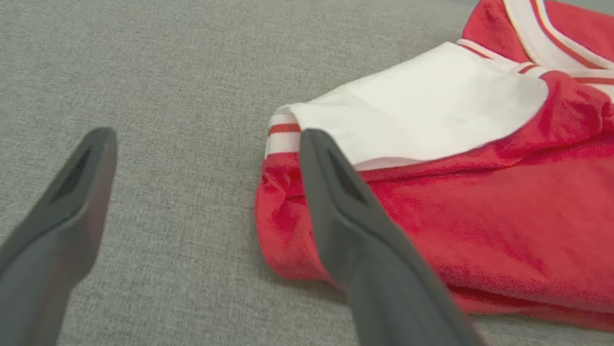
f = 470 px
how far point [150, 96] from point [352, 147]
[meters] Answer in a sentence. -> The direct distance between point [150, 96] and point [352, 147] works out to 0.113 m.
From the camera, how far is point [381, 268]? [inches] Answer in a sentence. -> The z-distance from the camera to point [381, 268] is 3.1 in.
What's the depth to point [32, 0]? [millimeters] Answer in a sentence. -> The camera is separated from point [32, 0] by 290 mm.
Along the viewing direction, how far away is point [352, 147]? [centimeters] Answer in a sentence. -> Point [352, 147] sits 20.4 cm from the camera.
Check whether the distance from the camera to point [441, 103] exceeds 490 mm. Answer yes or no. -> no
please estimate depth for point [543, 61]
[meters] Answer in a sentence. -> The camera is separated from point [543, 61] by 0.295 m.
